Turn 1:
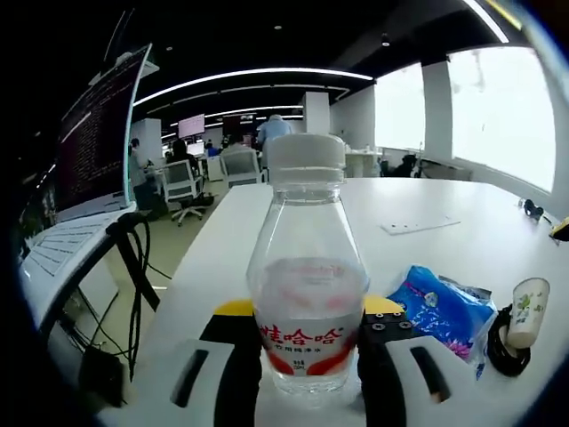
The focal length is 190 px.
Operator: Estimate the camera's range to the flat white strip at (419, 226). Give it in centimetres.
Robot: 41.8
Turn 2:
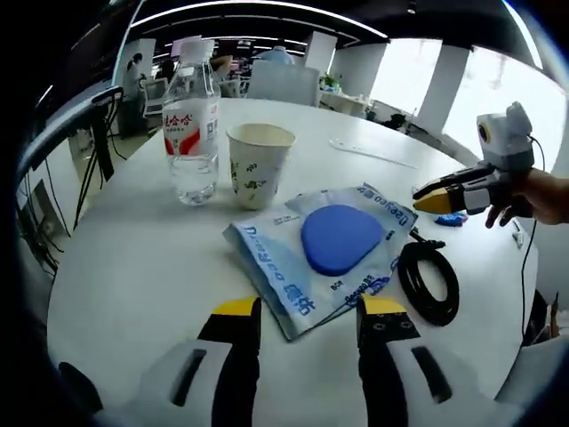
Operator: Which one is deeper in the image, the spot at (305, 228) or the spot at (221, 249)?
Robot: spot at (305, 228)
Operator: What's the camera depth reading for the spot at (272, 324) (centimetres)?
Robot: 12.2
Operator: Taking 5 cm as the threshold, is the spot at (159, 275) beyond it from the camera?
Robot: yes
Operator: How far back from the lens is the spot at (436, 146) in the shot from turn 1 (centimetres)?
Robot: 228.8
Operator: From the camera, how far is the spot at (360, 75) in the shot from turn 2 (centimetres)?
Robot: 372.8
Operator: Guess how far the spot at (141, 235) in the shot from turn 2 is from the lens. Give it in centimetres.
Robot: 14.1
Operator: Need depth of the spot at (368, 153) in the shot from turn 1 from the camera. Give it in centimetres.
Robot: 309.1
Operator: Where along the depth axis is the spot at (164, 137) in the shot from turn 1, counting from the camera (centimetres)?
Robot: 445.6
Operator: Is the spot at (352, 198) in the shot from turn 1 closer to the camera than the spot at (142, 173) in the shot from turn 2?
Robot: no
